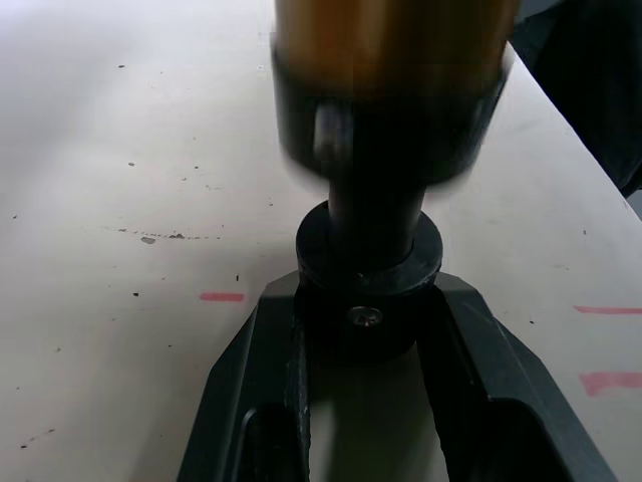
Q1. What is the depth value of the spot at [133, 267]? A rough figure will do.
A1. About 11 cm

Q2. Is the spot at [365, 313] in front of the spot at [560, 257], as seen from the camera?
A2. Yep

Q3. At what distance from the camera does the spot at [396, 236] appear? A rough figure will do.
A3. About 7 cm

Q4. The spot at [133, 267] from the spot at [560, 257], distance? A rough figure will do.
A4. About 12 cm

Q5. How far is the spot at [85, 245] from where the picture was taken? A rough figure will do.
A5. About 11 cm

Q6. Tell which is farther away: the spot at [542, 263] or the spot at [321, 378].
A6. The spot at [542, 263]

